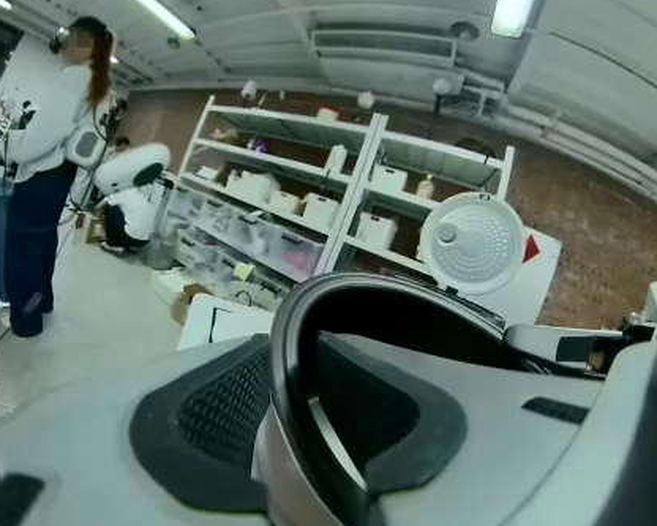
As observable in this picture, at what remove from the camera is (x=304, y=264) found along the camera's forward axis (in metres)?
1.784

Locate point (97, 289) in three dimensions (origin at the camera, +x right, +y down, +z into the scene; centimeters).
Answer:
(-164.9, 28.0, 128.2)

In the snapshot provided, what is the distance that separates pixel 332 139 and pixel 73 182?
6.507ft

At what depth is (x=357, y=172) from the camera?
1669mm

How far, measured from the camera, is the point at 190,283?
6.066 ft

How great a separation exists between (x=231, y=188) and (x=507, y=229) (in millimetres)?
2154

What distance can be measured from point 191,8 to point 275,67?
1315 mm

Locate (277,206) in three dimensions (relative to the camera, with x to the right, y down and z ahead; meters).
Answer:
(-0.427, -0.474, 1.932)

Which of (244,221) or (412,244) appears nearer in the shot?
(244,221)

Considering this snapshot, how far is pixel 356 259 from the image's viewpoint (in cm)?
226.2

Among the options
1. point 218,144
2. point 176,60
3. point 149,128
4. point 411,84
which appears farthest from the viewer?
point 149,128

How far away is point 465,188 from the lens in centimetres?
200.3

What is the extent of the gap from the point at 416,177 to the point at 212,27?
9.679ft

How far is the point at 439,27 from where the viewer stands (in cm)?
128.3

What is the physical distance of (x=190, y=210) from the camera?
6.916ft

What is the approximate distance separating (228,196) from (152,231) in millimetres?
868

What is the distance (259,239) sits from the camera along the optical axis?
1877 millimetres

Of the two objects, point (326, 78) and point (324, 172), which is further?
point (326, 78)

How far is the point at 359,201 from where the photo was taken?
1.739 metres

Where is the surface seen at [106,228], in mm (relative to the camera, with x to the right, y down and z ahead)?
(-2106, -245, 1691)

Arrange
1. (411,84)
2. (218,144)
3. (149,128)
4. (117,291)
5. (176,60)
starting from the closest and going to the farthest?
(117,291) → (411,84) → (218,144) → (176,60) → (149,128)

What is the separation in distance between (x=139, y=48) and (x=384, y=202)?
4686 millimetres

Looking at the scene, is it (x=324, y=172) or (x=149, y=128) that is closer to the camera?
(x=324, y=172)
